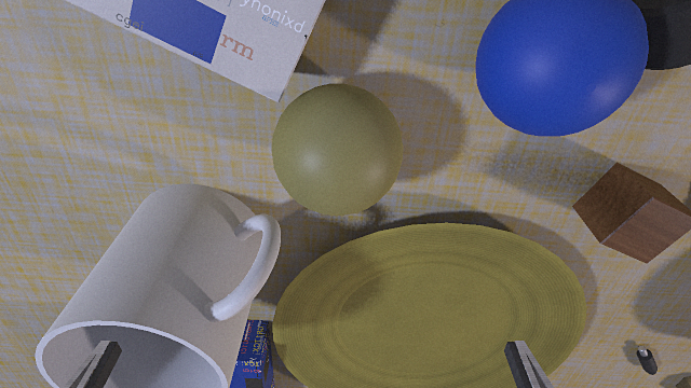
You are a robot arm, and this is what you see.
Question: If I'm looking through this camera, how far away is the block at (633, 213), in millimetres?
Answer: The camera is 220 mm from the block at (633, 213).

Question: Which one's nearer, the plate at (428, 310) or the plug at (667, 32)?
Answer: I'd say the plug.

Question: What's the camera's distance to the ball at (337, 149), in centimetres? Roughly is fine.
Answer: Approximately 17 cm.

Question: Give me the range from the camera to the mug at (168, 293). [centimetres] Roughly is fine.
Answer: It's 19 cm away.

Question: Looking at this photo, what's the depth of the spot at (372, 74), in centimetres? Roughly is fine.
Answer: About 21 cm from the camera.

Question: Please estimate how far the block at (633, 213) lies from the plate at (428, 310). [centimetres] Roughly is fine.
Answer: My estimate is 16 cm.

